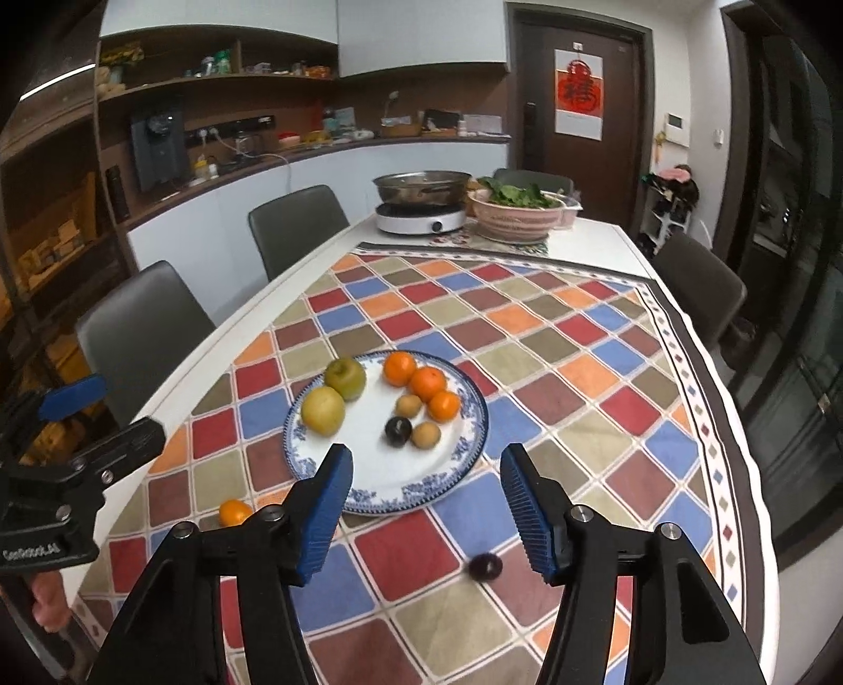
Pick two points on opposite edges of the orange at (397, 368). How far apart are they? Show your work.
Actual size ≈ 4.0 cm
Endpoints: (389, 383), (407, 352)
Size in pixels = √((407 − 389)² + (383 − 352)²) = 36 px
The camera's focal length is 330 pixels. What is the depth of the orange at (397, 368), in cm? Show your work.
Depth = focal length × actual size ÷ size in pixels = 330 × 4.0 ÷ 36 = 36.7 cm
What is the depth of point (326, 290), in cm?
59.0
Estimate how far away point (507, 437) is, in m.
0.323
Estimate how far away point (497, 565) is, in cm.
20.6
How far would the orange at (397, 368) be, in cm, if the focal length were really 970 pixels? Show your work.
Depth = focal length × actual size ÷ size in pixels = 970 × 4.0 ÷ 36 = 107.8 cm
